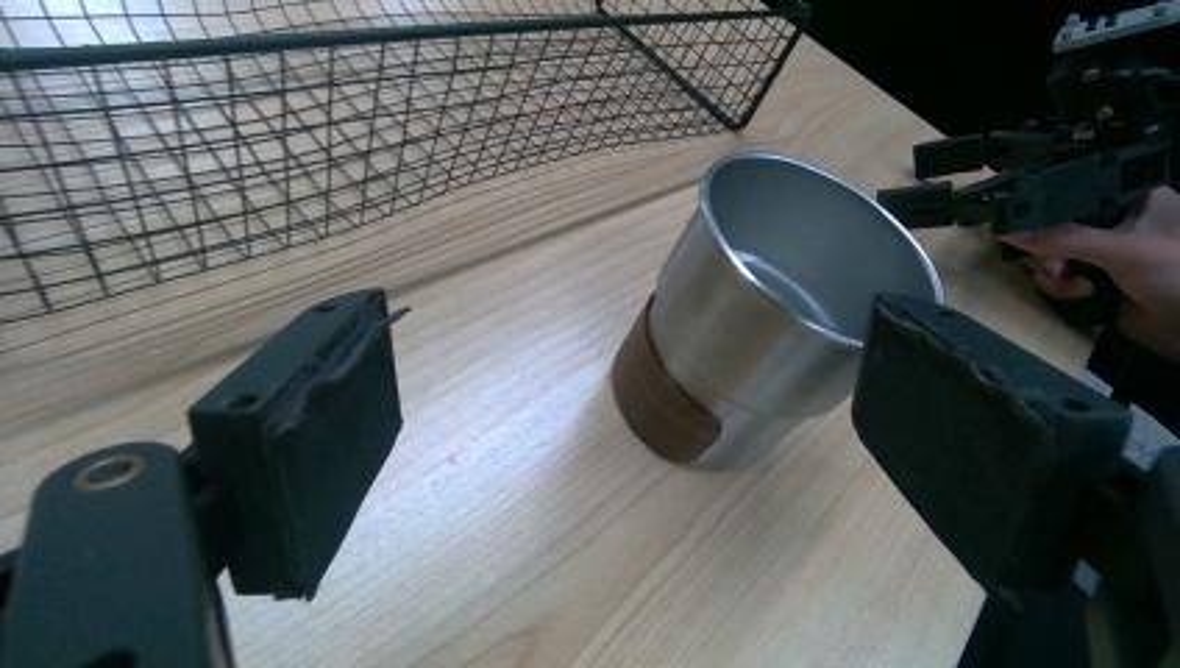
max dimension of the shiny steel cup - 4 inches
distance camera to the shiny steel cup - 6 inches
